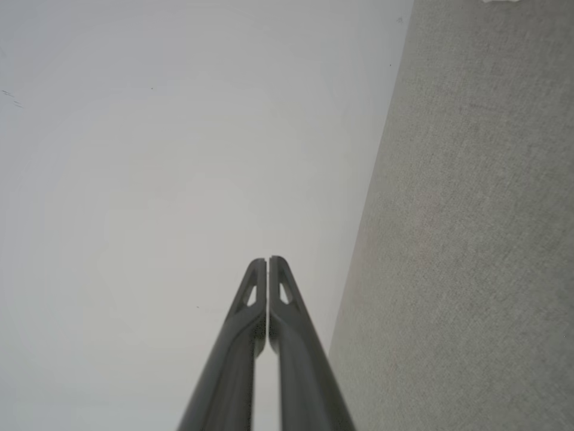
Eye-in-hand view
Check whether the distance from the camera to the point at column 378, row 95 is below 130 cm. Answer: yes
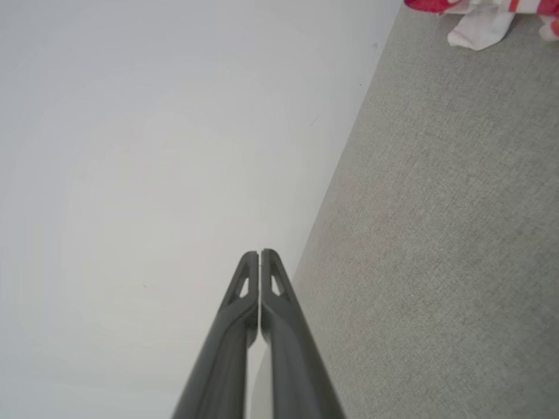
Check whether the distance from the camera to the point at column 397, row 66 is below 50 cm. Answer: yes
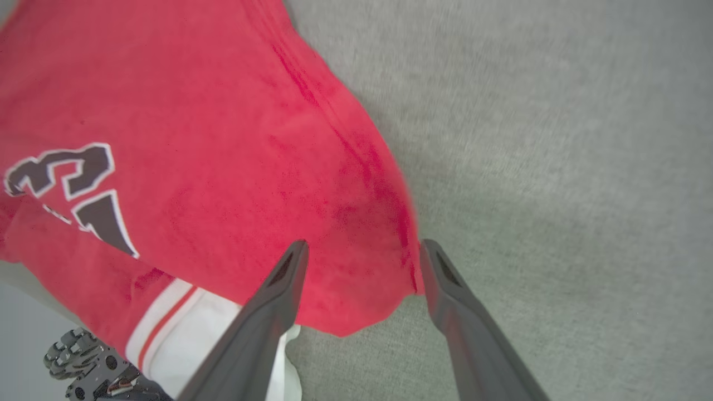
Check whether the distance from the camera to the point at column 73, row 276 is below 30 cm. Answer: yes
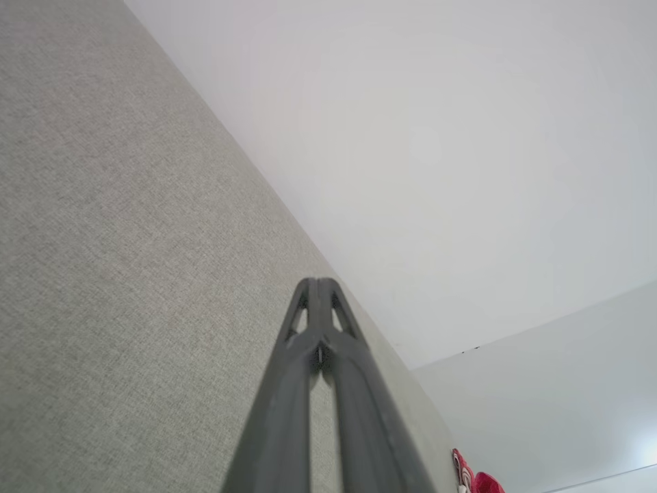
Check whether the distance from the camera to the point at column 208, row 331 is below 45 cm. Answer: yes
